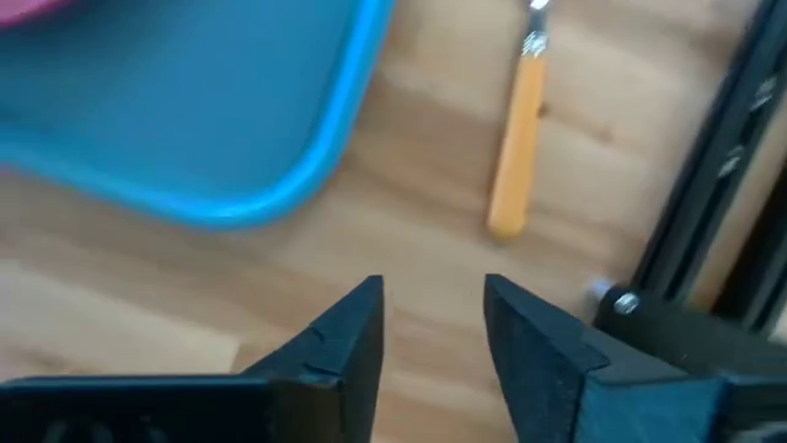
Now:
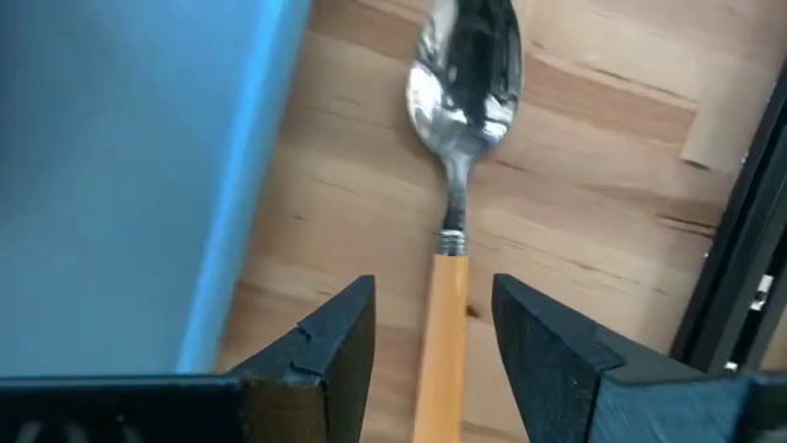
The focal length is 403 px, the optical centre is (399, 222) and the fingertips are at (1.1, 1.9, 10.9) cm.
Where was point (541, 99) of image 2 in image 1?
out of view
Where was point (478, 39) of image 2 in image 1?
out of view
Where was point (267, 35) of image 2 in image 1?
out of view
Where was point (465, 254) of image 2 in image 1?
[543, 58]
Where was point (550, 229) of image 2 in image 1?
[609, 46]
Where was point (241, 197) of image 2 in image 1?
out of view
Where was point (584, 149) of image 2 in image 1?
out of view
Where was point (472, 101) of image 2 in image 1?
out of view
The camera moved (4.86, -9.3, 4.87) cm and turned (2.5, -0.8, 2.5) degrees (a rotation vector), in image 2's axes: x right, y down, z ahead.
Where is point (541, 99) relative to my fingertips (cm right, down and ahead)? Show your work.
Match in image 1: out of view, so can't triangulate
Depth ≈ 16.1 cm
Right of the camera = (x - centre x) × depth / focal length = (541 - 399) × 16.1 / 403 = 5.7 cm
Down from the camera = (y - centre y) × depth / focal length = (99 - 222) × 16.1 / 403 = -4.9 cm
Offset = (right, down, depth) - fingertips = (5.7, -4.9, 16.1) - (1.1, 1.9, 10.9) = (4.6, -6.8, 5.2) cm
Is that point where the fingertips would close? no
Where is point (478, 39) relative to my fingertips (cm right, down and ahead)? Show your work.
Match in image 1: out of view, so can't triangulate
Depth ≈ 14.5 cm
Right of the camera = (x - centre x) × depth / focal length = (478 - 399) × 14.5 / 403 = 2.8 cm
Down from the camera = (y - centre y) × depth / focal length = (39 - 222) × 14.5 / 403 = -6.6 cm
Offset = (right, down, depth) - fingertips = (2.8, -6.6, 14.5) - (1.1, 1.9, 10.9) = (1.7, -8.5, 3.6) cm
Is that point where the fingertips would close? no
